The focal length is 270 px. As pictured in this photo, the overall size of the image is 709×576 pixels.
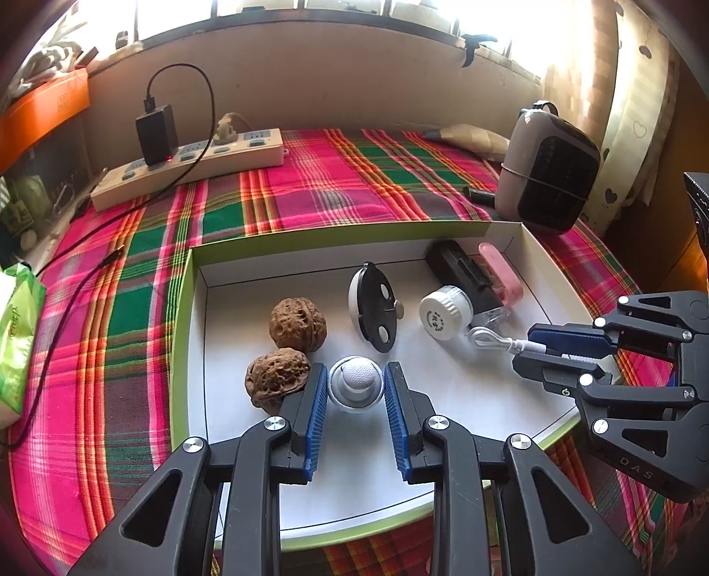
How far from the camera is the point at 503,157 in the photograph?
0.358 metres

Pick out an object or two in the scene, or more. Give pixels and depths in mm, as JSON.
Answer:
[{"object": "white box", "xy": [544, 266], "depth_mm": 169}, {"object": "plaid-clothed desk", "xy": [310, 200], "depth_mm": 225}]

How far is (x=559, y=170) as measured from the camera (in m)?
0.184

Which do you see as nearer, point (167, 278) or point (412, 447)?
point (412, 447)

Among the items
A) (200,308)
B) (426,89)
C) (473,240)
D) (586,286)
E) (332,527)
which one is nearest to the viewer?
(332,527)

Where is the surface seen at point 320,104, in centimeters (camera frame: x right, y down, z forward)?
(-5.5, -32.2, 36.1)

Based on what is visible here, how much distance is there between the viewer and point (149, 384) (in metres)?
0.115

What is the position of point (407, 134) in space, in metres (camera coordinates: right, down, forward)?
(0.090, -0.285, 0.399)

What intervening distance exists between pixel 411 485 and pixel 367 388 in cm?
5.5

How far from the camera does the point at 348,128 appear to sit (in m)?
0.383

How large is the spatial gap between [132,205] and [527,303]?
394 millimetres

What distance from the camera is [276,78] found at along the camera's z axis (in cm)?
30.6

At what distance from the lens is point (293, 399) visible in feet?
0.307

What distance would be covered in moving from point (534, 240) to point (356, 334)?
6.10 inches

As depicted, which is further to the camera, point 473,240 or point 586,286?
point 586,286

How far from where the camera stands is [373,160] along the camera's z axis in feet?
0.996

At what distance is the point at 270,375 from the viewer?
100 millimetres
